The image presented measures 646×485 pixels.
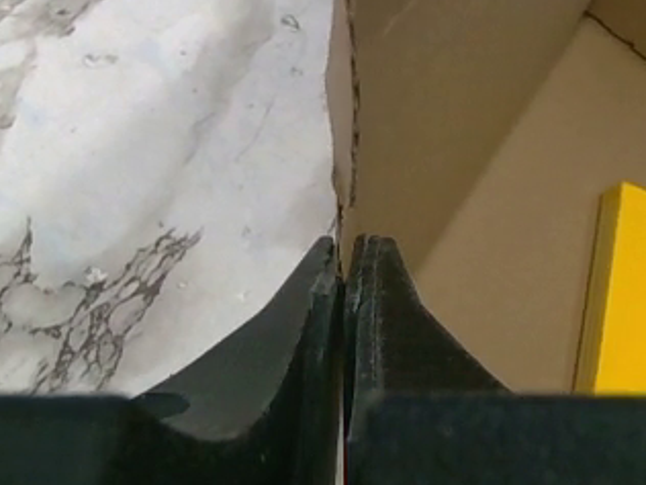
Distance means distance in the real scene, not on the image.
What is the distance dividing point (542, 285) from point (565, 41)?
10.4 cm

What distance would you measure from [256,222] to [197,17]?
0.094 meters

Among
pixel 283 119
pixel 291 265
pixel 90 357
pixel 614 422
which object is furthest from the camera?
pixel 283 119

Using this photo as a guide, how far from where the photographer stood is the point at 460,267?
11.45 inches

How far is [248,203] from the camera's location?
0.302 metres

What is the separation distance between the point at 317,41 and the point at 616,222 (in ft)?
0.465

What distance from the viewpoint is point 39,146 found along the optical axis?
300 mm

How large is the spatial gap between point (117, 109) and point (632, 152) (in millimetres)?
208

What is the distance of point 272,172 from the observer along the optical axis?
30.8 centimetres

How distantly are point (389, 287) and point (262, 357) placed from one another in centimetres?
3.0

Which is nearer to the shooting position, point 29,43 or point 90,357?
point 90,357

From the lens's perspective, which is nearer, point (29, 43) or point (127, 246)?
point (127, 246)

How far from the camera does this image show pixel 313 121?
319 millimetres

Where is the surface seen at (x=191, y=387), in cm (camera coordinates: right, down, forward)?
(-1.3, 1.4, 8.3)

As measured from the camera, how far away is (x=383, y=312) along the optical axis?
104 millimetres

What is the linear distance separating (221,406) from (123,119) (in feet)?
0.814

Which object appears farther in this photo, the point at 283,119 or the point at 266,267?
the point at 283,119

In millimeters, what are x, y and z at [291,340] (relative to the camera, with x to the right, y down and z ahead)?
(-3, 11, 95)

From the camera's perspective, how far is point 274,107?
1.046 feet

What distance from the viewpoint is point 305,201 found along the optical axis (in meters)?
0.306

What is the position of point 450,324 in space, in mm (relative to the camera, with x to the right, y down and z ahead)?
(45, 28, 283)

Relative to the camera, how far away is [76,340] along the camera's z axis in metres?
0.276

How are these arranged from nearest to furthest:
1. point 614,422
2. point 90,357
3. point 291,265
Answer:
point 614,422 → point 90,357 → point 291,265
